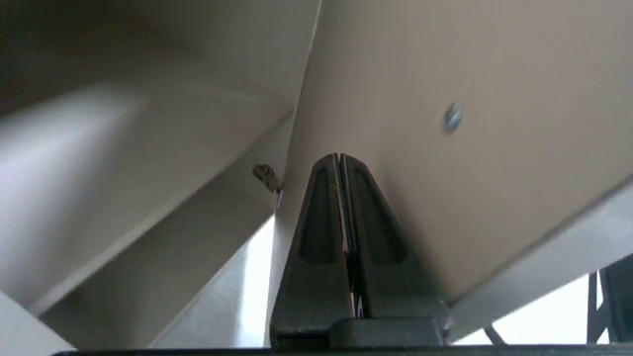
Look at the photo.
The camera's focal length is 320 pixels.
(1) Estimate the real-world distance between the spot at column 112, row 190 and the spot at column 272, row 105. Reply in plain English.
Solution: About 247 mm.
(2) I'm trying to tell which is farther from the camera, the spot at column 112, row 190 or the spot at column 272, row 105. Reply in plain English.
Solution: The more distant is the spot at column 272, row 105.
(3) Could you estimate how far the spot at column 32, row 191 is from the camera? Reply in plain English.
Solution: The spot at column 32, row 191 sits about 303 mm away.
